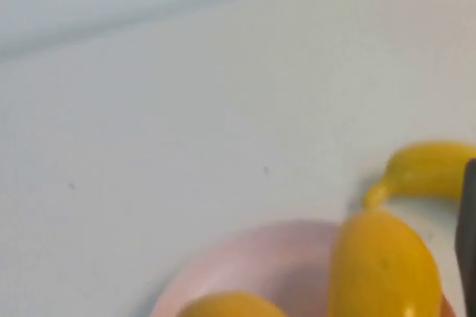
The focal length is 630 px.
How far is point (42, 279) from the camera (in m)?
0.462
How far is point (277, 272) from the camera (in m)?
0.433
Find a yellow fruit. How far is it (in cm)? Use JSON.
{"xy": [379, 265], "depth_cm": 33.2}
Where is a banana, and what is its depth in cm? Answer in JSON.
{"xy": [432, 168], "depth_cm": 44.3}
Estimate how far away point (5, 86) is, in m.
0.678
